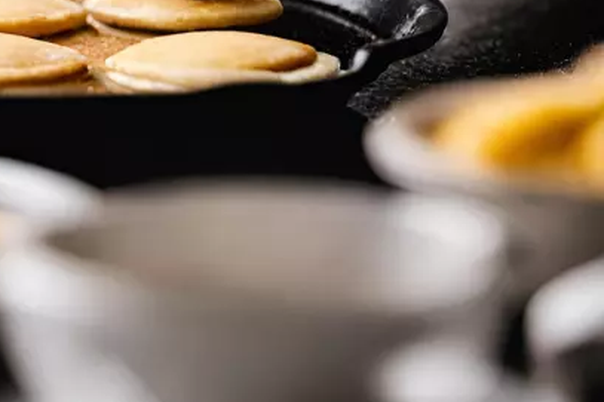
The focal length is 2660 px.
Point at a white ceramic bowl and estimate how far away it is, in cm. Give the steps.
Position in the image: (238, 319)
Edge pixels: (6, 350), (496, 284)
Size in pixels = √((496 - 6)² + (350 - 284)²) = 494 px
Actual size ≈ 12.1 cm
Distance = focal length × actual size / size in pixels = 2660 × 12.1 / 494 = 65.2 cm
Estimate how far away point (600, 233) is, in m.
0.676
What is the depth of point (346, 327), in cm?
62.9
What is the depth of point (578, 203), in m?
0.668
